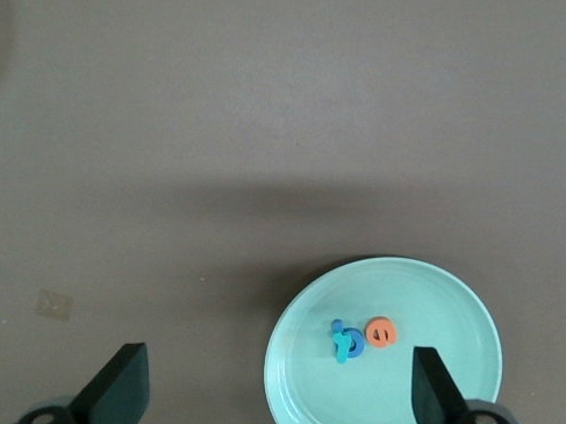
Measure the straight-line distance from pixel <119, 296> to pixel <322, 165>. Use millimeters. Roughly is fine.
approx. 207 millimetres
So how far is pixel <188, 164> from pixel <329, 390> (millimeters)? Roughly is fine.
approx. 228 millimetres
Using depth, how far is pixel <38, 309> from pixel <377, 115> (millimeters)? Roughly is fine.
approx. 331 millimetres
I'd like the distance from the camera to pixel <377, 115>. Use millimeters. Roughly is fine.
approx. 362 millimetres
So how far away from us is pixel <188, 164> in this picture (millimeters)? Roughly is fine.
approx. 376 millimetres
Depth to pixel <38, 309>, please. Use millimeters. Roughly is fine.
approx. 402 millimetres
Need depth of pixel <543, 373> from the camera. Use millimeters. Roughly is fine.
approx. 388 millimetres
